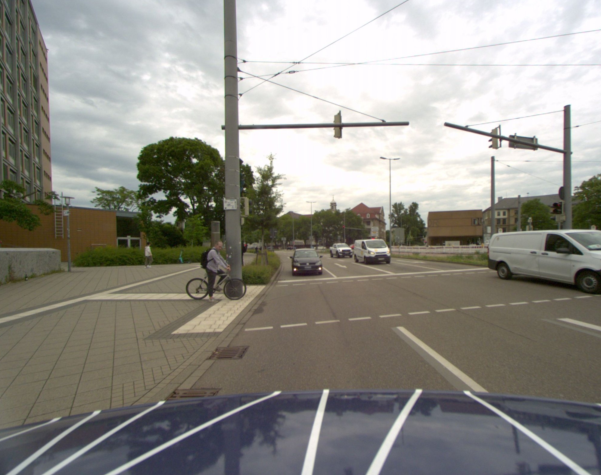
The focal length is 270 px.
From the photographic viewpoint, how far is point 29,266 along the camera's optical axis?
524 inches

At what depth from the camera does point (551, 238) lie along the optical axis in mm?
8282

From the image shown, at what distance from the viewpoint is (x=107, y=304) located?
8145 millimetres

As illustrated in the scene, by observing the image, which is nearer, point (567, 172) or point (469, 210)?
point (567, 172)

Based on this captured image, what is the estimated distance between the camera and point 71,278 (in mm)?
14178

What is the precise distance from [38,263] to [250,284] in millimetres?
10545

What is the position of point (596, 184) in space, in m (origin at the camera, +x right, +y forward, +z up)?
(81.87, 68.46, 14.75)

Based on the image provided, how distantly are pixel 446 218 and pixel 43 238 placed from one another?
54.5 meters

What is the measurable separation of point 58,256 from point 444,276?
2063 cm

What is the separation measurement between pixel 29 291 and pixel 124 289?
2.88 m

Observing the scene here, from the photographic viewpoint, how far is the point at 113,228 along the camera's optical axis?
29094 millimetres

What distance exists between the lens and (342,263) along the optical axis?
80.0 ft

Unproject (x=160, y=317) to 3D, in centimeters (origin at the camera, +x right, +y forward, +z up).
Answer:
(-326, 677, -193)

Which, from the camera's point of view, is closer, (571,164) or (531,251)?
(531,251)

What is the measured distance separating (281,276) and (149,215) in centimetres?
1595

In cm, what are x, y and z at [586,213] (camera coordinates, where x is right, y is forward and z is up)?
(7983, 6882, 674)

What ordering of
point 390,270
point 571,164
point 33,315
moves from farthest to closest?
point 390,270, point 571,164, point 33,315

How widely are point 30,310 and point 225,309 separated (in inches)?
185

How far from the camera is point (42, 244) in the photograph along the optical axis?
2607cm

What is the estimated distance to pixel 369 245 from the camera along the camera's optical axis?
2244 centimetres

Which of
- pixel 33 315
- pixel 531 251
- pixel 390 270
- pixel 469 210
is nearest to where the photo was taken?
pixel 33 315

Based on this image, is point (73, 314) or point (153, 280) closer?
point (73, 314)

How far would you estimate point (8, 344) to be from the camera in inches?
200
